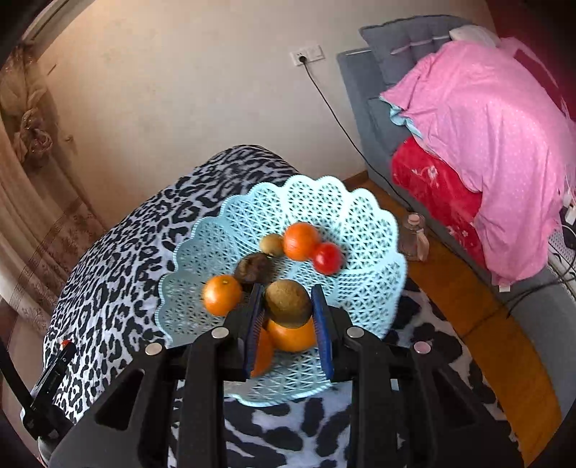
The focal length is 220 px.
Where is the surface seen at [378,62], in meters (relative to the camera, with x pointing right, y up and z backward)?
(0.494, 0.926, -0.830)

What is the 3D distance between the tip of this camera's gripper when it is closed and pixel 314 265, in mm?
74

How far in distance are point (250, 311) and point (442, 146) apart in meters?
0.976

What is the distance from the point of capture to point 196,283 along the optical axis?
0.709 ft

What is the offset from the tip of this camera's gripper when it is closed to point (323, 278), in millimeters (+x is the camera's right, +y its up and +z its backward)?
(35, -3, -74)

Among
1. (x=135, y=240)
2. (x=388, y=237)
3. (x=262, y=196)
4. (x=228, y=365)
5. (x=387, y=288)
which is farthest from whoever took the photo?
(x=135, y=240)

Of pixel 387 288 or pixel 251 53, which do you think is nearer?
pixel 387 288

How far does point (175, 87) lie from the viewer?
2.709ft

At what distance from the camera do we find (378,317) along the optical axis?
0.410ft

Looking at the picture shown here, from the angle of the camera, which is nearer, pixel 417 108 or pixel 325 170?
pixel 417 108

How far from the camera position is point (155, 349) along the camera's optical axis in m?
0.063

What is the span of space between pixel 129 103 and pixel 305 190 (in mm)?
1183

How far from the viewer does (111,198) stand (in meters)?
1.024

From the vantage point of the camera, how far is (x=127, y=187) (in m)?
1.031

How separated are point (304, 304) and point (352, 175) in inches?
55.80

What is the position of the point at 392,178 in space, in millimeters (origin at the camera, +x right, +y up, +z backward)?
(579, 312, -1073)

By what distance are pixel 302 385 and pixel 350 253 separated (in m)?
0.126

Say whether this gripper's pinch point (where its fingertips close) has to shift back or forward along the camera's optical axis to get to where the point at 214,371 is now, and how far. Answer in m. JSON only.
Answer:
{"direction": "back", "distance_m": 0.073}

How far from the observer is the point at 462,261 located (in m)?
0.770

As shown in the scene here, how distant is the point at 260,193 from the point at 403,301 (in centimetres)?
18.7

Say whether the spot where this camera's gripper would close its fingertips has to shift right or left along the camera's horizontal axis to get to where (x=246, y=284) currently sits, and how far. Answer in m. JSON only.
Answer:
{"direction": "left", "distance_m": 0.038}

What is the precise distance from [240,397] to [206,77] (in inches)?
47.86

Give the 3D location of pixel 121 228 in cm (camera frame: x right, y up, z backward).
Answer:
(-44.7, 2.3, -48.4)

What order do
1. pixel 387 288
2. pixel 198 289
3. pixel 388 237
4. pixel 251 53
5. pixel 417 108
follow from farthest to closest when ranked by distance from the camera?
pixel 251 53
pixel 417 108
pixel 198 289
pixel 388 237
pixel 387 288

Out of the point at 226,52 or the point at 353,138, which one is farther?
the point at 353,138

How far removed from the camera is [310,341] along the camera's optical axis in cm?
14.5

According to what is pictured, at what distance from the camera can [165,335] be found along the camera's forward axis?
0.214 metres
